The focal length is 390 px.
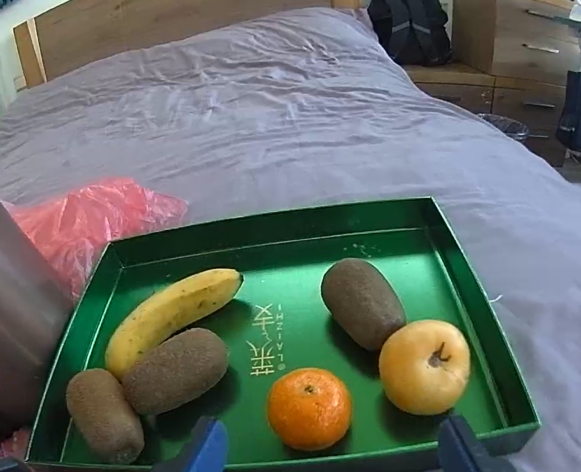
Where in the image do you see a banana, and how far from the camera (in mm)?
(173,312), 268 mm

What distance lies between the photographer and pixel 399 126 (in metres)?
0.580

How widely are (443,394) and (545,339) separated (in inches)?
4.09

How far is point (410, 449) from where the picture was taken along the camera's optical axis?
0.157 meters

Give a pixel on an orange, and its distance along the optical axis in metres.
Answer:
[309,411], 0.182 metres

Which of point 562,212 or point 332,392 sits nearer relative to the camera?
point 332,392

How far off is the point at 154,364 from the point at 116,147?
22.64 inches

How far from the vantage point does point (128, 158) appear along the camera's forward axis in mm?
604

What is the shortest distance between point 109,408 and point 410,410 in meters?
0.175

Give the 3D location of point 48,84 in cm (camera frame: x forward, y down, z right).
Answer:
(132.8, -68.6, -100.4)

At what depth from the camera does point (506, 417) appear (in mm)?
184

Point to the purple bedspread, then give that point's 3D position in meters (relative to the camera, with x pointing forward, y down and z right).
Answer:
(279,104), at (0.710, -0.248, -0.025)

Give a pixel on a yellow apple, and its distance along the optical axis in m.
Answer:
[425,366], 0.185 m

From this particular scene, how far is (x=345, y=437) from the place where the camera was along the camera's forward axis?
0.192 meters

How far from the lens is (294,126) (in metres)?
0.604

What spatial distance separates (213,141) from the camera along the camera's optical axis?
59.3 centimetres

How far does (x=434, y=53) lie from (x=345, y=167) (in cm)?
131.7

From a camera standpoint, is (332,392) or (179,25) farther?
(179,25)

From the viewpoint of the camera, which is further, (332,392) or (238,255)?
(238,255)

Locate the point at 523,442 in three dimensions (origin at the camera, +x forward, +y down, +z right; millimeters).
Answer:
(159, 104, 123)

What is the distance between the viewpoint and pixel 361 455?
0.159 m
